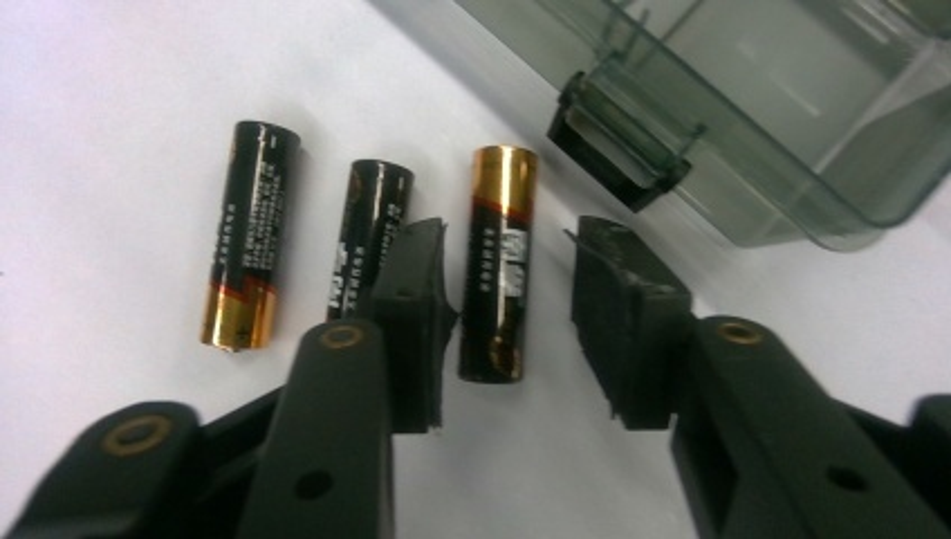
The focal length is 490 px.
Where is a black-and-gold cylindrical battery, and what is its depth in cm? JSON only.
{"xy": [499, 261], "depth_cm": 10.2}
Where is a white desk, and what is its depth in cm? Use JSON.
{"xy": [111, 111], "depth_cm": 12.0}
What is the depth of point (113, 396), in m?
0.117
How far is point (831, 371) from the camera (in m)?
0.108
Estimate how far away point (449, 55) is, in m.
0.116
